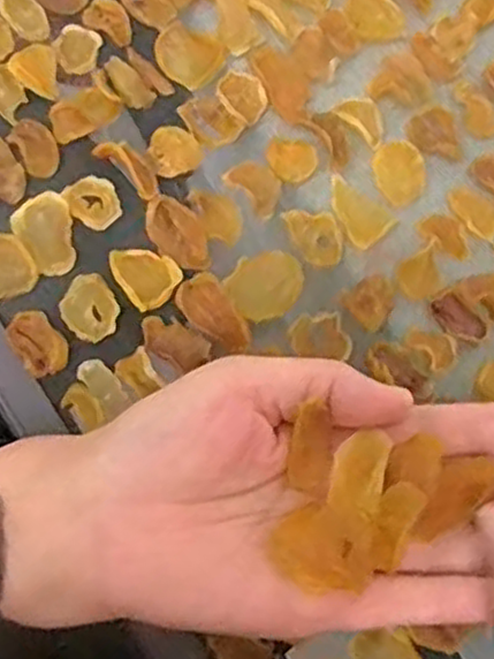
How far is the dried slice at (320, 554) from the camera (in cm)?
25.5
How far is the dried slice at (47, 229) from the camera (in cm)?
36.4
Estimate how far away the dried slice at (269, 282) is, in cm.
36.0
